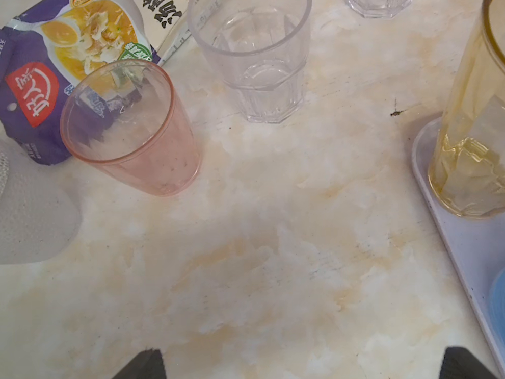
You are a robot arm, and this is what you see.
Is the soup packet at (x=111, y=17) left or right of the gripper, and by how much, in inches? Probably 7.0 in to the left.
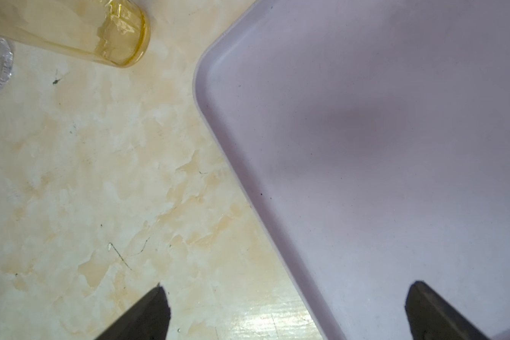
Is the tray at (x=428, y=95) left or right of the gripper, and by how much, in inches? Probably 3.7 in to the right.
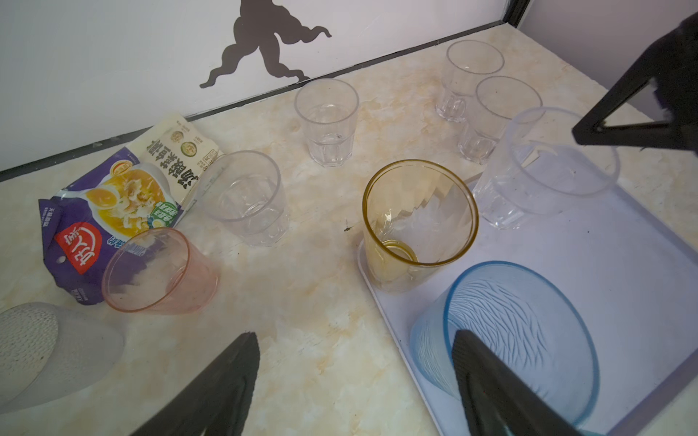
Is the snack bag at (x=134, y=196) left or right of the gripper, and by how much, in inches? Probably 11.5 in to the left.
